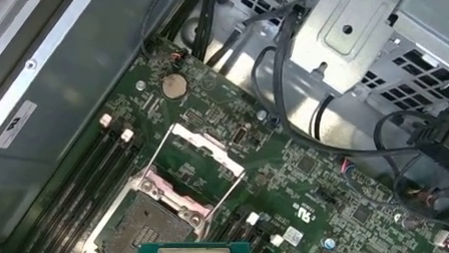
<question>Viewed upside down, would the round coin battery at x=172, y=85 look higher in the photo than the open socket?
(a) no
(b) yes</question>
<answer>a</answer>
<question>Which half, bottom or top, does the open socket occupy after the frame is given a three-quarter turn anticlockwise?
(a) top
(b) bottom</question>
<answer>a</answer>
<question>If a gradient fades the image to black at its bottom edge, which of the open socket or the round coin battery at x=172, y=85 would be dimmed more?
(a) the open socket
(b) the round coin battery</question>
<answer>a</answer>
